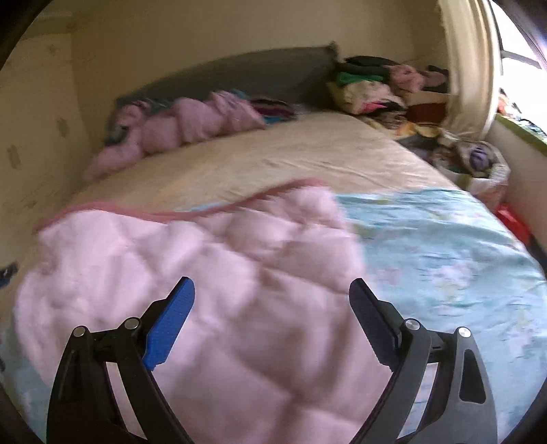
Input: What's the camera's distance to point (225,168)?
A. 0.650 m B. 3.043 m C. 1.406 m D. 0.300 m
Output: A.
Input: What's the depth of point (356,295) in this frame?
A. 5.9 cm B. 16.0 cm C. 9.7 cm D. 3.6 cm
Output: C.
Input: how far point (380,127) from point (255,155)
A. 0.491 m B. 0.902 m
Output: B.
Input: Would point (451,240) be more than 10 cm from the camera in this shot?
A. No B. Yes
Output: B.
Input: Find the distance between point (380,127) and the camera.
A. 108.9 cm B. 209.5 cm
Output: A.
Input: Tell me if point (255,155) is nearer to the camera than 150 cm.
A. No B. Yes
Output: B.
